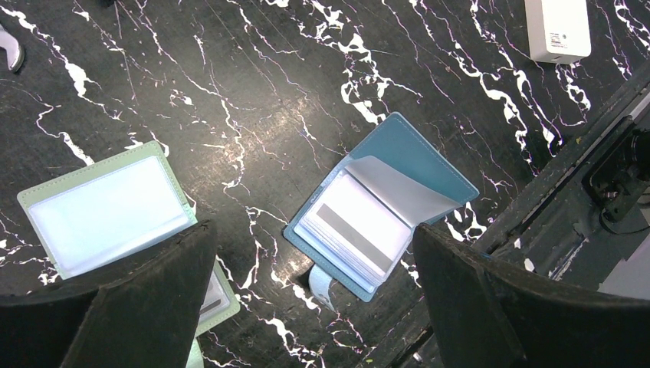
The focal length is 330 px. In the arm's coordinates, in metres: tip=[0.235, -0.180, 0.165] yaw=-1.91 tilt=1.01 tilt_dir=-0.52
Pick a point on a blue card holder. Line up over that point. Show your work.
Blue card holder: pixel (393, 143)
Spot straight below the gripper: (267, 224)
Error right in the picture ≈ 0.097 m
Error up in the picture ≈ 0.069 m
Picture right, in the arm's axes = (cos(yaw), sin(yaw)) = (cos(-1.91), sin(-1.91)) = (-0.333, -0.943)
Picture up, in the arm's axes = (-sin(yaw), cos(yaw)) = (0.943, -0.333)
Move = error right × picture right + error up × picture up = 0.097 × (-0.333, -0.943) + 0.069 × (0.943, -0.333) = (0.033, -0.114) m
Goal = tip + move = (0.235, -0.180) + (0.033, -0.114) = (0.268, -0.294) m
Distance to move = √(0.033² + (-0.114)²) = 0.119 m
Already lined up (within 0.02 m)? 0.119 ≥ 0.02, so no
